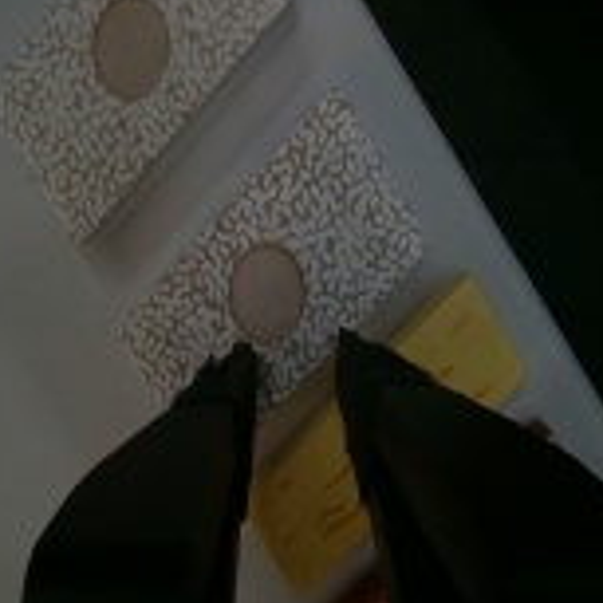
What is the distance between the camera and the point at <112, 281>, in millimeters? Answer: ~161 millimeters
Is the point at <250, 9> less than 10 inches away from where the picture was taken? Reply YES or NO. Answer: YES
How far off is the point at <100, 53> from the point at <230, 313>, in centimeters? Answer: ~5.5 centimeters
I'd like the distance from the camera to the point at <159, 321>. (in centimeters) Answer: ~15.1 centimeters
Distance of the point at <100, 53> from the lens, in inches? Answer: ~5.6 inches
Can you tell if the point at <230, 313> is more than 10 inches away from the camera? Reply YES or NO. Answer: NO
